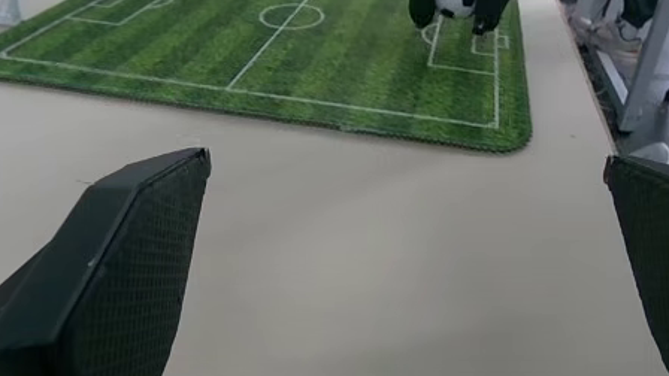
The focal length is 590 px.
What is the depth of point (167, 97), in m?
0.227
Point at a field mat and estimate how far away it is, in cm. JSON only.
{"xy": [220, 30], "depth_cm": 28.6}
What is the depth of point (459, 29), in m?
0.303
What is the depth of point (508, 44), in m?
0.291
